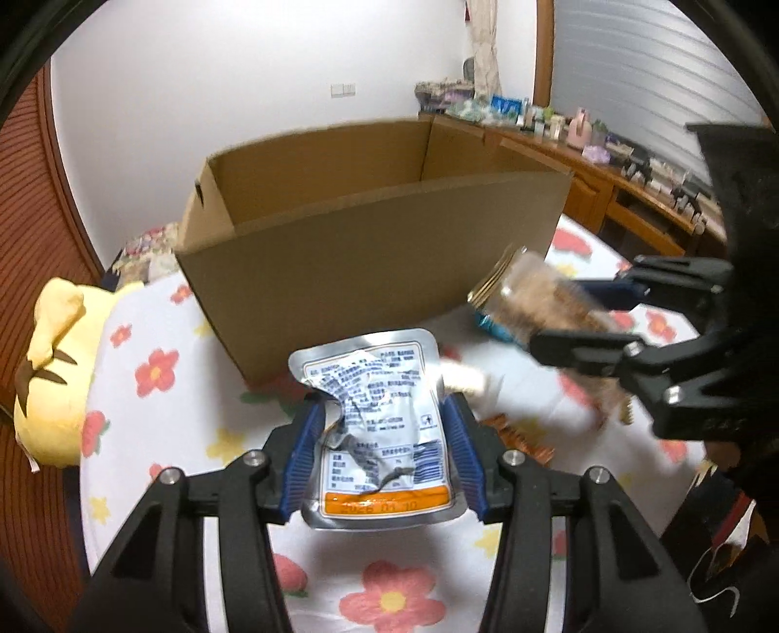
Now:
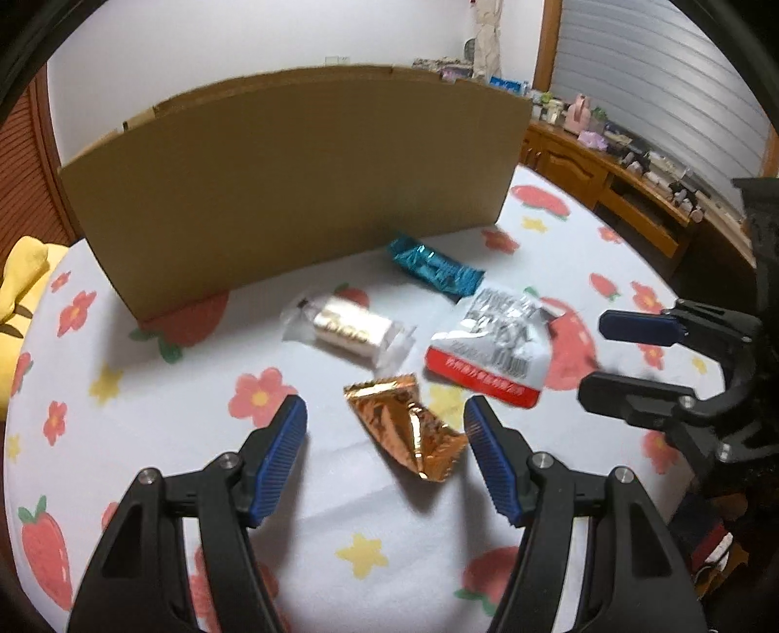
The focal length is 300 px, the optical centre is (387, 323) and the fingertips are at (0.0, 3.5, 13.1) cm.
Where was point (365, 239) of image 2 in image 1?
[442, 300]
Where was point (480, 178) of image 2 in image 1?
[532, 242]
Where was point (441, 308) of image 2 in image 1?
[517, 357]
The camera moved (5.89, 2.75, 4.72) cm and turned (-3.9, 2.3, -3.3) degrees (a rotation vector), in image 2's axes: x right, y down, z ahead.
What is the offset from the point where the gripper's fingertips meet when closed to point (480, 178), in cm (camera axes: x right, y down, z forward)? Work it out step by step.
In image 1: (532, 242)
Lens distortion: too large to triangulate
Depth by eye ≈ 20.3 cm
Right of the camera ≈ 7.2 cm
Down from the camera ≈ -11.1 cm
From the fingertips = (right, down, depth) − fingertips = (7.2, -11.1, 20.3) − (0.0, 3.5, 13.1) = (7.2, -14.6, 7.2) cm
Between the fingers? no
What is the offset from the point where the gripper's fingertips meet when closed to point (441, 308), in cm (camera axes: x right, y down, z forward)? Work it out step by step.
In image 1: (517, 357)
Lens distortion: too large to triangulate
Depth by eye ≈ 18.5 cm
Right of the camera = (x − centre x) × depth ÷ focal length = (441 − 387) × 18.5 ÷ 300 = 3.3 cm
Down from the camera = (y − centre y) × depth ÷ focal length = (308 − 323) × 18.5 ÷ 300 = -0.9 cm
From the fingertips = (right, down, depth) − fingertips = (3.3, -0.9, 18.5) − (0.0, 3.5, 13.1) = (3.3, -4.4, 5.4) cm
Between the fingers? no
